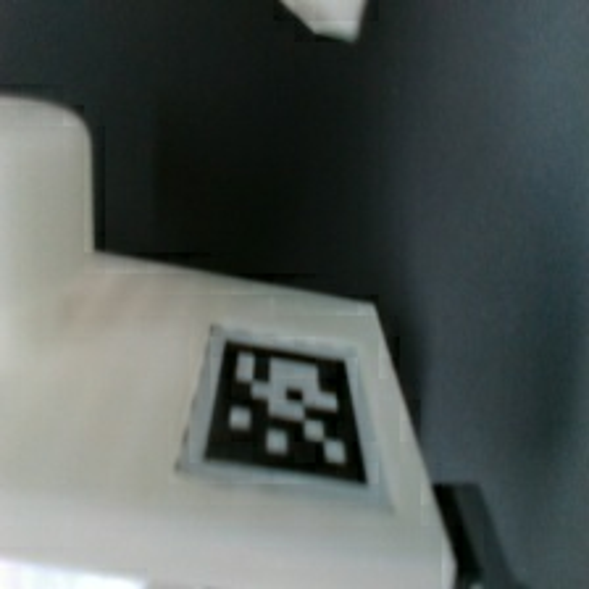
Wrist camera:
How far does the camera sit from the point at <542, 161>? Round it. Approx. 8 centimetres.
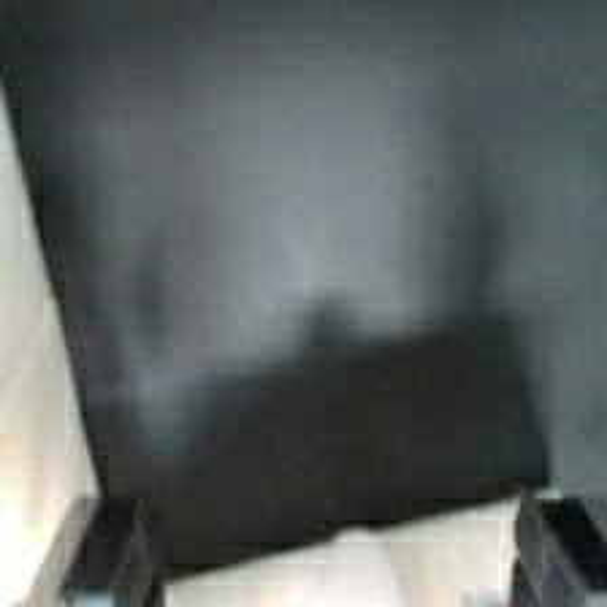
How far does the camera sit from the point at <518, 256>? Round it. Approx. 9 centimetres.
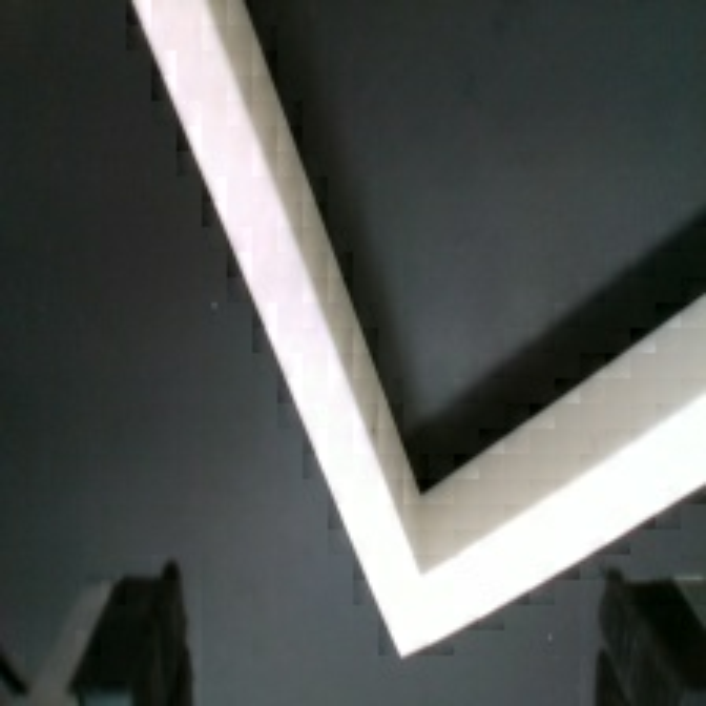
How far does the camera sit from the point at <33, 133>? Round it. Approx. 20 centimetres.
